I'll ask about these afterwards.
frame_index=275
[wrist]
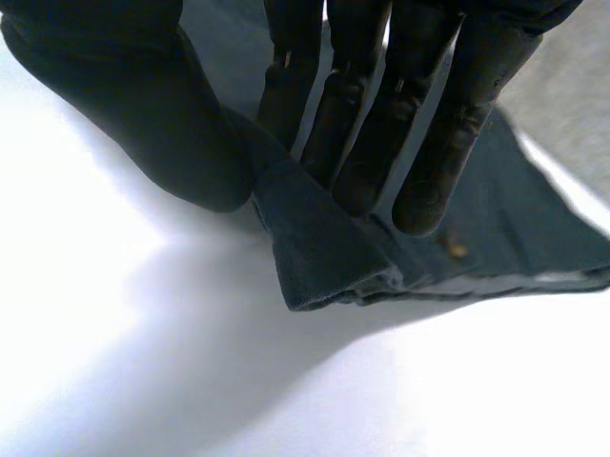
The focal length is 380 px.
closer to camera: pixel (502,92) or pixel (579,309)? pixel (579,309)
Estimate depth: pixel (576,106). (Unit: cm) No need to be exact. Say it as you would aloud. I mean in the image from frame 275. fifty-five centimetres
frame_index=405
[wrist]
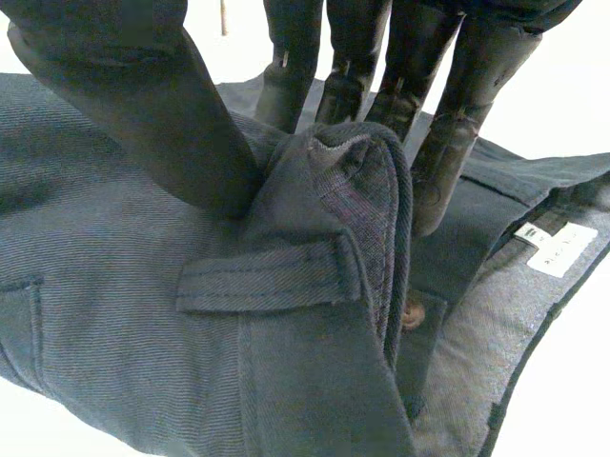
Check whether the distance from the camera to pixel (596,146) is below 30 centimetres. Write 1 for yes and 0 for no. 0
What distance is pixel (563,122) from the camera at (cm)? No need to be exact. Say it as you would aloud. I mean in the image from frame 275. fifty-six centimetres
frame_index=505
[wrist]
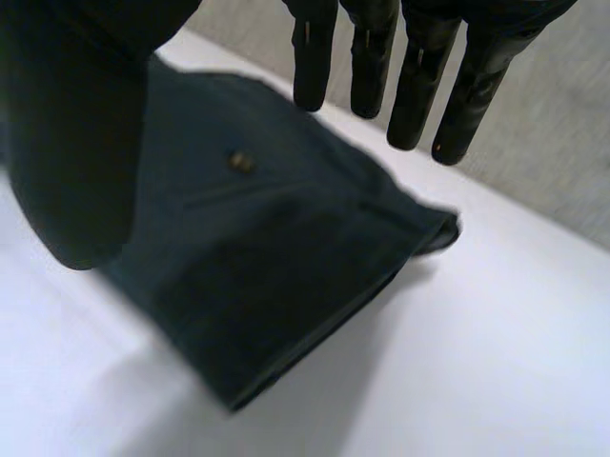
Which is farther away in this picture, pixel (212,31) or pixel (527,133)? pixel (212,31)
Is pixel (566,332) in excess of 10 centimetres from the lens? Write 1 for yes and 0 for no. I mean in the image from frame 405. 1
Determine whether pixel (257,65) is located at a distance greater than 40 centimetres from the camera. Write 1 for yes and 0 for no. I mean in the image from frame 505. 1
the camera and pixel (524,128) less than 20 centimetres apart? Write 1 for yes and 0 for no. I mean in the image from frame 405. 0
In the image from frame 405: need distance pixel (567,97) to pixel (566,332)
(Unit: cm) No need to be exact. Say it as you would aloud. forty-three centimetres
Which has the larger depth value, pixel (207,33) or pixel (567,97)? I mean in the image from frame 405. pixel (207,33)
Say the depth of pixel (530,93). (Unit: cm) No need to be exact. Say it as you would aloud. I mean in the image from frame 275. fifty-nine centimetres
